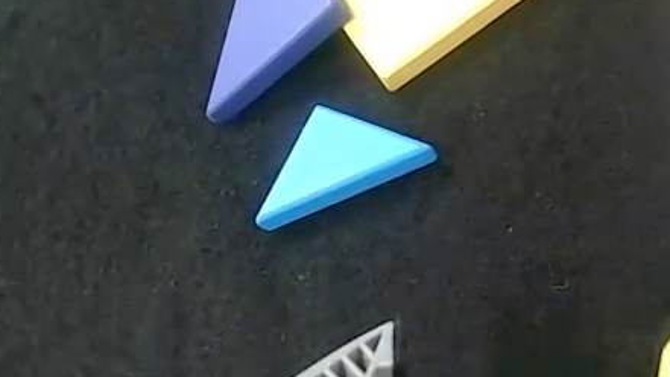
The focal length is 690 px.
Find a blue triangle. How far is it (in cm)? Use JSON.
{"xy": [338, 164], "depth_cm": 17.1}
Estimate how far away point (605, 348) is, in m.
0.152
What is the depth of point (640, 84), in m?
0.167
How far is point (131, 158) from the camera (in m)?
0.199
